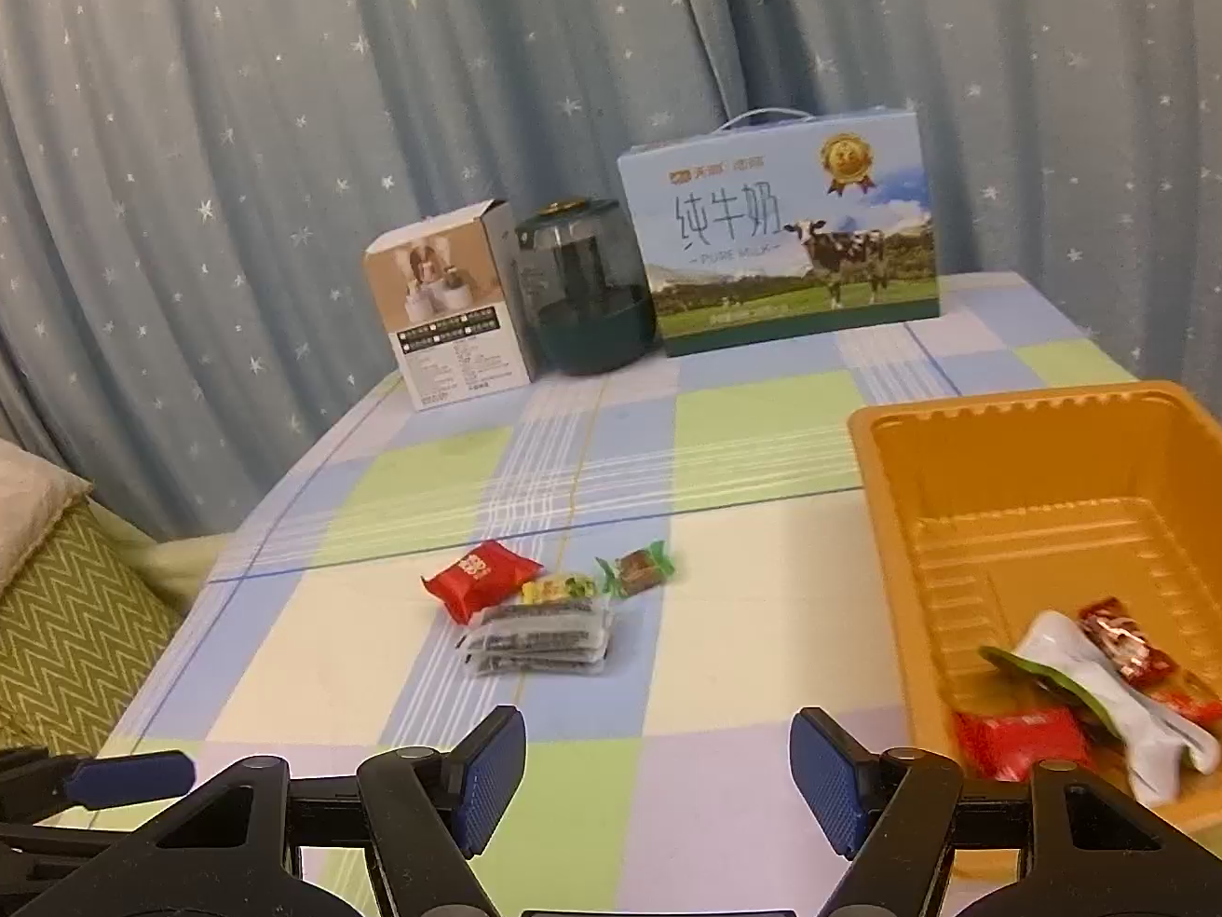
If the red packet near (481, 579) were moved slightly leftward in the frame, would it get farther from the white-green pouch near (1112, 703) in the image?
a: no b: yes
b
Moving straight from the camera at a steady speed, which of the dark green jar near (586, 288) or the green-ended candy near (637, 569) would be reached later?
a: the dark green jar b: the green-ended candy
a
